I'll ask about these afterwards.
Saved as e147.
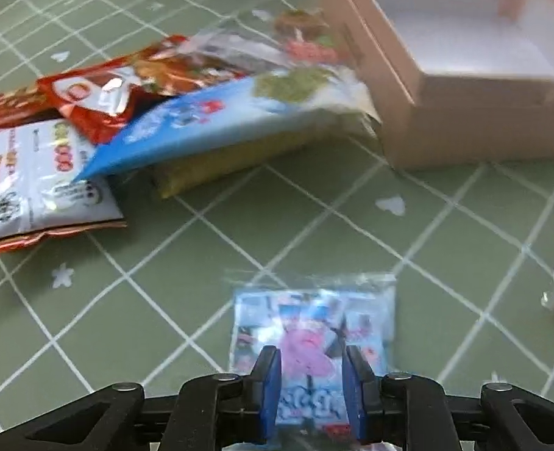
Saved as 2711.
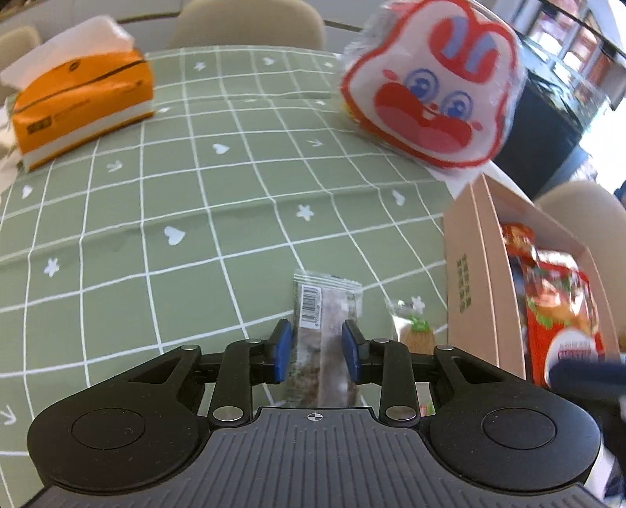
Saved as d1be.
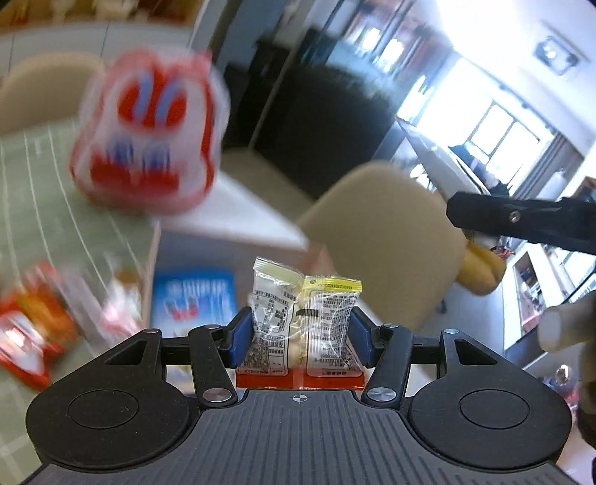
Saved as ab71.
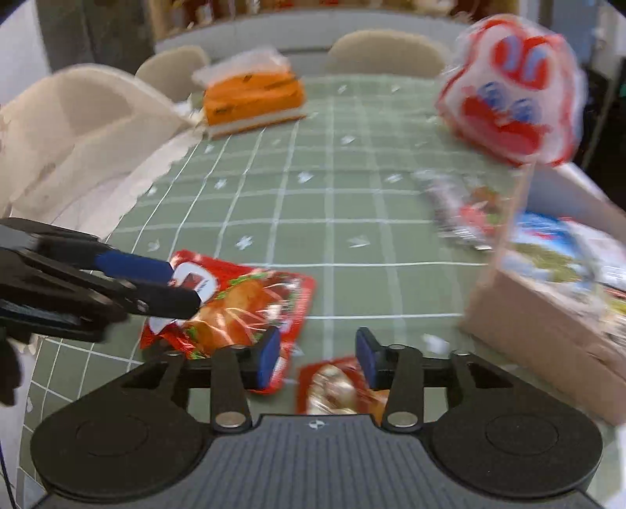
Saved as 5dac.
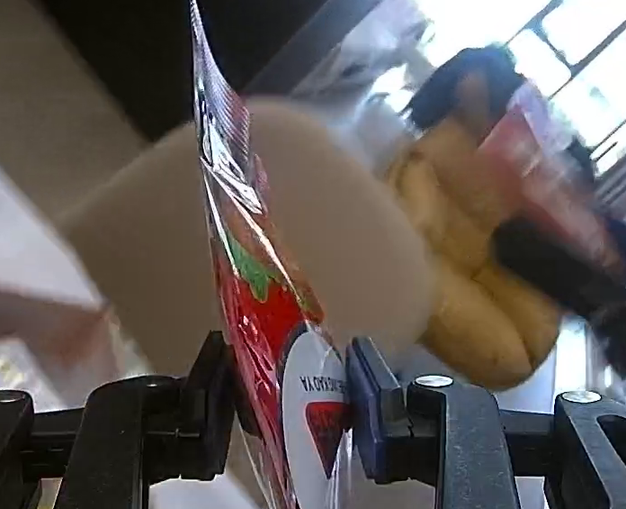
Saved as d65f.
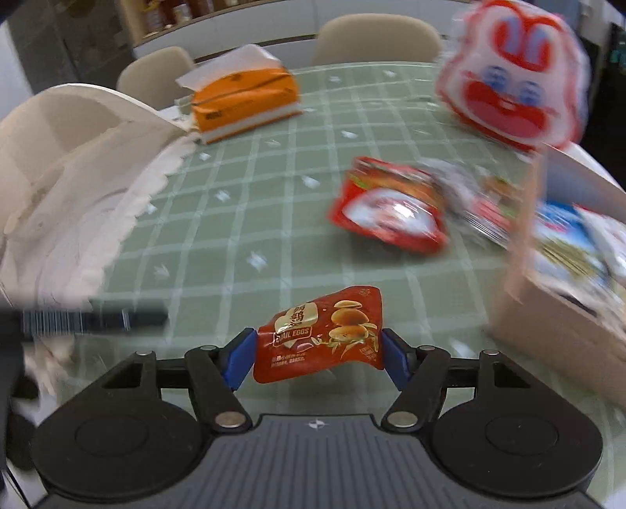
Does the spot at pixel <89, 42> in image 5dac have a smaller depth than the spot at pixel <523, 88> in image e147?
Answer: No.
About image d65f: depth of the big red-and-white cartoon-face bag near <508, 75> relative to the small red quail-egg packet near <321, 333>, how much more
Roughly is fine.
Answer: Roughly 4 inches.
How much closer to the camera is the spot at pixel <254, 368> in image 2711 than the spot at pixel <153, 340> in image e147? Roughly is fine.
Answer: 4 inches.
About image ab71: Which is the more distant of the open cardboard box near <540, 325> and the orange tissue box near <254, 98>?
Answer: The orange tissue box.
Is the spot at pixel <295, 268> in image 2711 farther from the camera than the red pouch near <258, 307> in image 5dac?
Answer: Yes.
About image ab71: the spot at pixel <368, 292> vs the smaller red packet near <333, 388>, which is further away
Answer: The spot at pixel <368, 292>.
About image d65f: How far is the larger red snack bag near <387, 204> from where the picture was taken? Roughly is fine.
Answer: Roughly 9 inches.
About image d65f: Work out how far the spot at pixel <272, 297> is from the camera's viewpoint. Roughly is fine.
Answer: Roughly 9 inches.
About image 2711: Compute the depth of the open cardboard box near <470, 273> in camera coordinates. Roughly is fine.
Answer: Roughly 8 inches.
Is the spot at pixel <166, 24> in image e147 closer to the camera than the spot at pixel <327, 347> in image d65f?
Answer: No.
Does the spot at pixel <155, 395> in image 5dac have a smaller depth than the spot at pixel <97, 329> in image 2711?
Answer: Yes.
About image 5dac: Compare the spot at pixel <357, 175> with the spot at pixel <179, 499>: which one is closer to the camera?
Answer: The spot at pixel <179, 499>.
